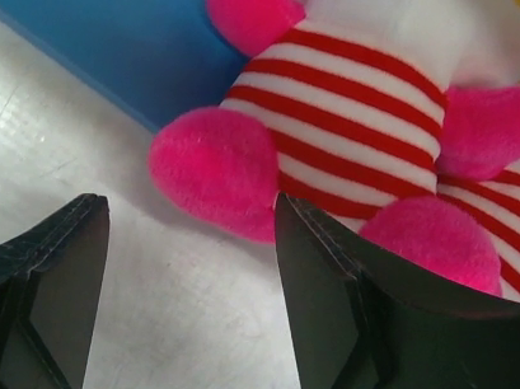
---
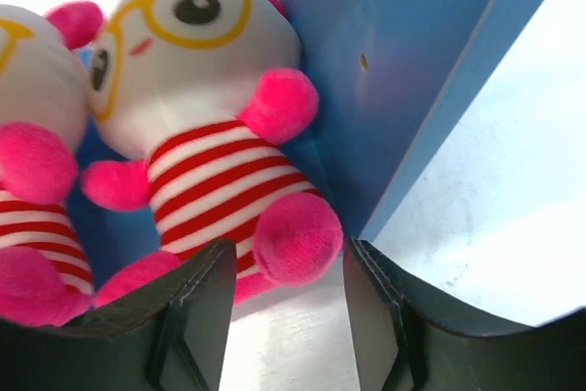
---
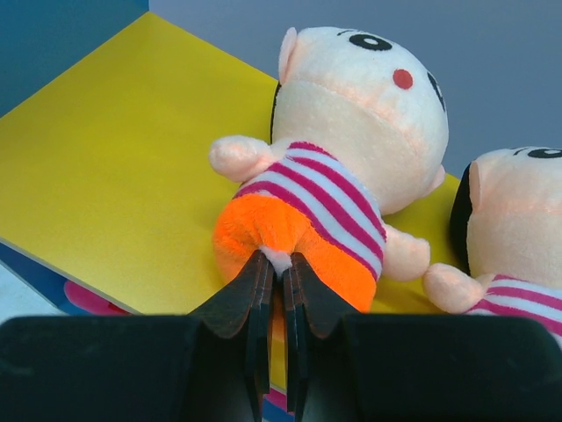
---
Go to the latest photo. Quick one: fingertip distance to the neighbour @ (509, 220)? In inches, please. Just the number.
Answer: 4.8
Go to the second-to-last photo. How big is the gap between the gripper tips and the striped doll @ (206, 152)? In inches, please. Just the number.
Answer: 2.3
